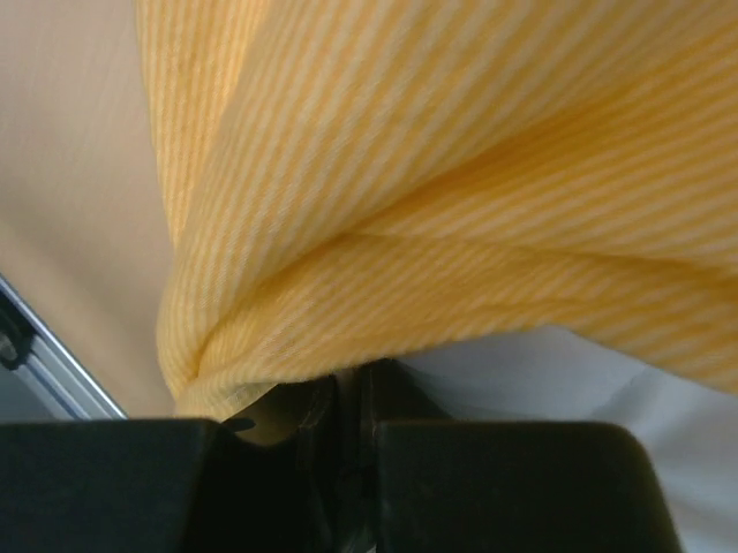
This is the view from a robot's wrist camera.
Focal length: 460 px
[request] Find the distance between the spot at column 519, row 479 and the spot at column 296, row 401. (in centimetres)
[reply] 6.1 cm
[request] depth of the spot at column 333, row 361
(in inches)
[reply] 3.6 in
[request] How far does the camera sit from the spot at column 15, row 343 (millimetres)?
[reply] 311 mm
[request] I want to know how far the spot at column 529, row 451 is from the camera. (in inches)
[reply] 1.3 in
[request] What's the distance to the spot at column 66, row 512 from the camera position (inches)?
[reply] 1.2 in
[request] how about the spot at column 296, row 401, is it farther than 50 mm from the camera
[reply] Yes
